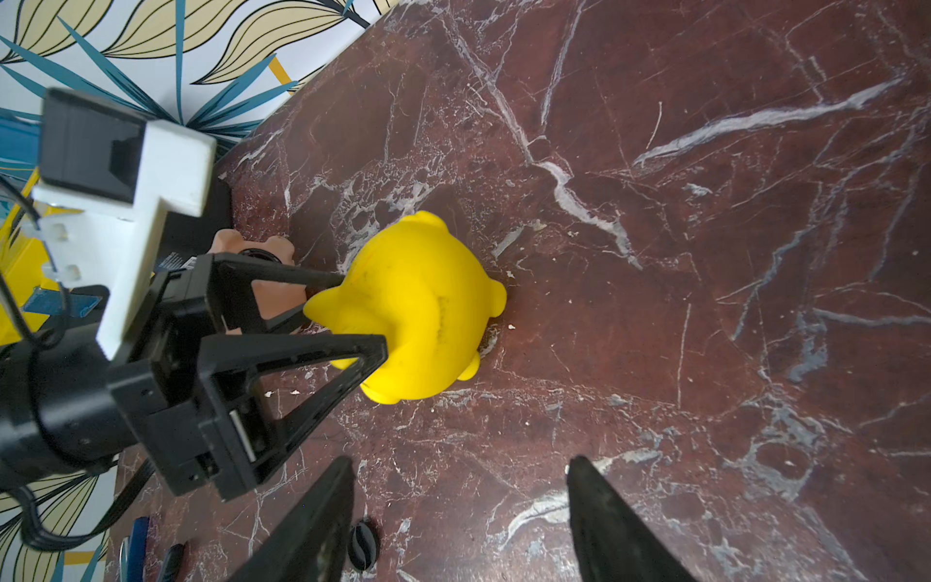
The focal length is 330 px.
The forward offset of the yellow piggy bank located at <418, 294> from the gripper's fingertips along the approach axis is eleven centimetres.
To center on the yellow piggy bank located at <418, 294>, the arm must translate left.
